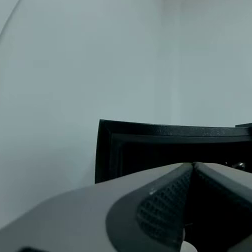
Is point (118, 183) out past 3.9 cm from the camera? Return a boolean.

true

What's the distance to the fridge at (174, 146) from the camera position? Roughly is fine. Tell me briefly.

32 cm, roughly.

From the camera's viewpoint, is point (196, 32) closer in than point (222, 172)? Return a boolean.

false

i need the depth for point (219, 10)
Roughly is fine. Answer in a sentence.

It's about 91 cm away.

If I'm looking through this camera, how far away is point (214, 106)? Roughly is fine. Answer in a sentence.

I'd estimate 92 cm.

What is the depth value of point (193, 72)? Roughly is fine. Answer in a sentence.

Point (193, 72) sits about 104 cm away.

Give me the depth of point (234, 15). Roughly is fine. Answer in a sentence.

The depth is 82 cm.

